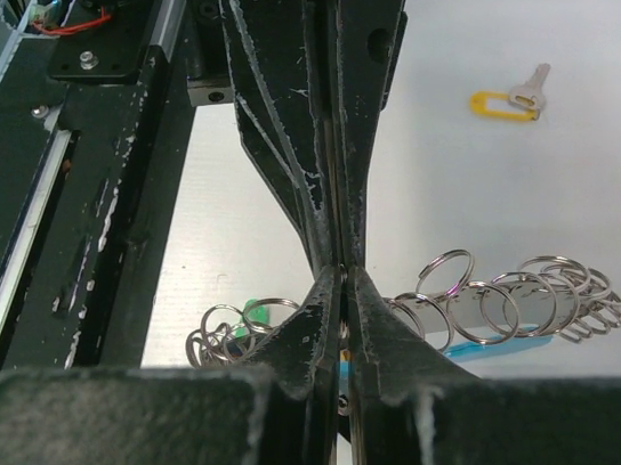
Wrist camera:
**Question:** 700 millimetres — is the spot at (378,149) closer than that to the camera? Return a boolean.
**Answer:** true

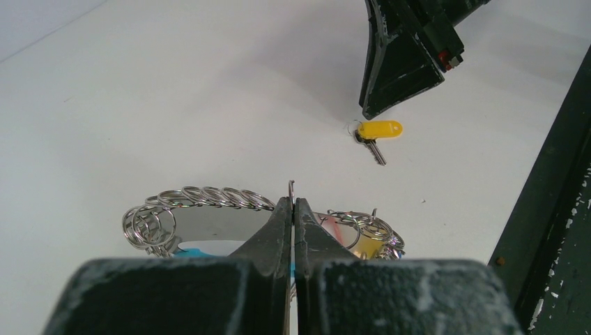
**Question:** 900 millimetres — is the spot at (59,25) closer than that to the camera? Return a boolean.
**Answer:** true

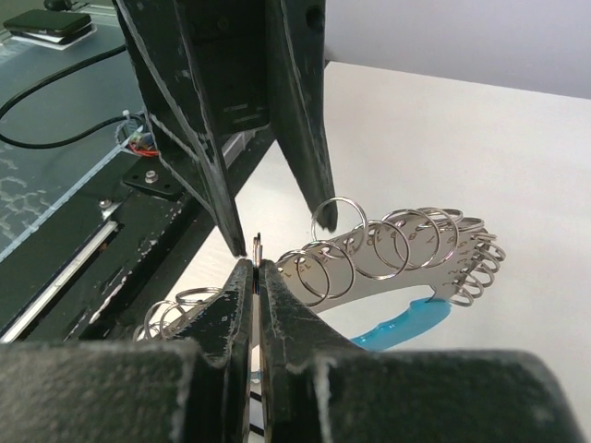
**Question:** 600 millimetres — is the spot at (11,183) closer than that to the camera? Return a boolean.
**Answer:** true

